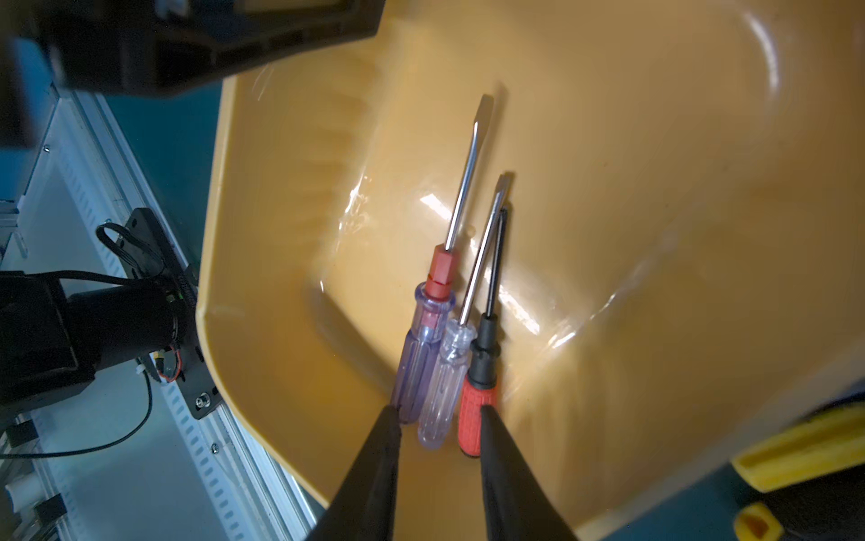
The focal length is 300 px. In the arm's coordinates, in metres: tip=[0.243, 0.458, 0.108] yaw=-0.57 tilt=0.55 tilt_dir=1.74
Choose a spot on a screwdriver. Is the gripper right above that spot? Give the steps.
Screwdriver: at (434, 295)
Where the gripper would land: (479, 362)
Error right in the image ≈ -0.021 m
Error up in the image ≈ 0.031 m
Image right, in the arm's axes = (cos(yaw), sin(yaw)) = (cos(-0.57), sin(-0.57)) = (0.842, -0.540)
Image up, in the arm's axes = (-sin(yaw), cos(yaw)) = (0.540, 0.842)
Move = error right × image right + error up × image up = -0.021 × (0.842, -0.540) + 0.031 × (0.540, 0.842) = (-0.001, 0.037) m
New position = tip + move = (0.243, 0.458) + (-0.001, 0.037) = (0.242, 0.495) m
Distance to move = √((-0.001)² + 0.037²) = 0.037 m
Lined up (within 0.02 m)? 0.037 ≥ 0.02, so no
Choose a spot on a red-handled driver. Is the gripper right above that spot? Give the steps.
Red-handled driver: at (479, 389)
Where the gripper would land: (479, 362)
Error right in the image ≈ 0.001 m
Error up in the image ≈ -0.012 m
Image right, in the arm's axes = (cos(yaw), sin(yaw)) = (cos(-0.57), sin(-0.57)) = (0.842, -0.540)
Image up, in the arm's axes = (-sin(yaw), cos(yaw)) = (0.540, 0.842)
Move = error right × image right + error up × image up = 0.001 × (0.842, -0.540) + (-0.012) × (0.540, 0.842) = (-0.006, -0.011) m
New position = tip + move = (0.243, 0.458) + (-0.006, -0.011) = (0.237, 0.447) m
Distance to move = √((-0.006)² + (-0.011)²) = 0.013 m
Lined up (within 0.02 m)? 0.013 < 0.02, so yes
